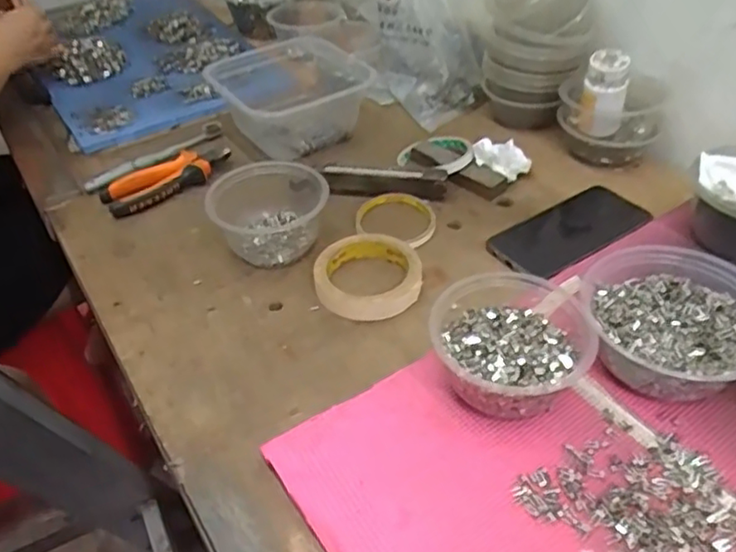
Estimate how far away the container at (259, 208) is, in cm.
63.5
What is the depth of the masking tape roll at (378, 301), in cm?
59.4
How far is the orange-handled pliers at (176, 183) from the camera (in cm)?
71.9
